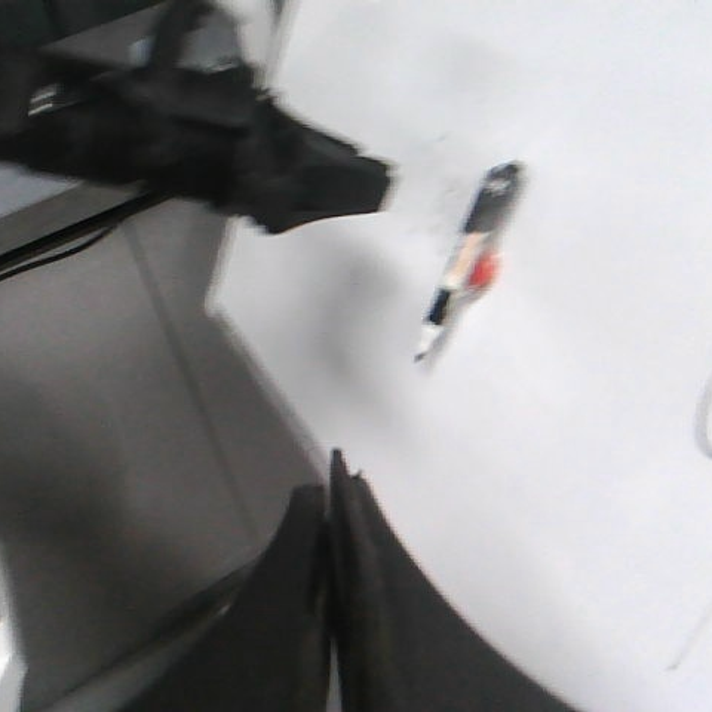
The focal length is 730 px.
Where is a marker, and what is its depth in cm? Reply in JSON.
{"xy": [472, 263], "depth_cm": 47.5}
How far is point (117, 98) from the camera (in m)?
0.34
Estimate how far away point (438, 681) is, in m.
0.06
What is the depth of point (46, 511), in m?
0.99
